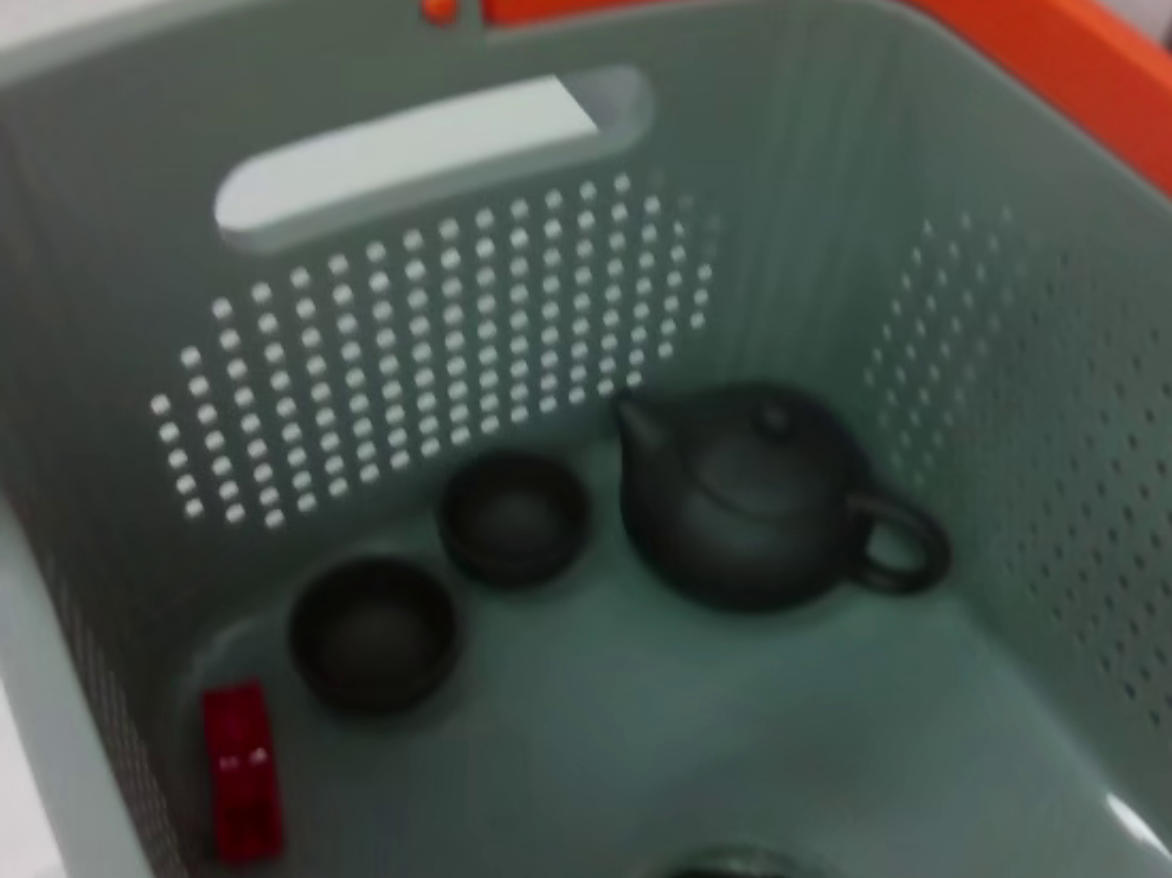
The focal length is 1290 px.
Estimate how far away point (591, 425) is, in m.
0.42
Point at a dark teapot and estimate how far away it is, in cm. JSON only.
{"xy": [749, 501], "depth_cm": 38.5}
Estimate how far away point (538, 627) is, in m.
0.40
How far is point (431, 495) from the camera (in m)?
0.41
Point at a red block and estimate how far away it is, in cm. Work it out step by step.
Pixel: (239, 766)
Edge pixels: (232, 685), (252, 861)
Size in pixels = √((252 - 232)² + (861 - 685)²) = 177 px
Physical size ≈ 5.1 cm
Depth = focal length · physical size / size in pixels = 1290 · 5.1 / 177 = 37.2 cm
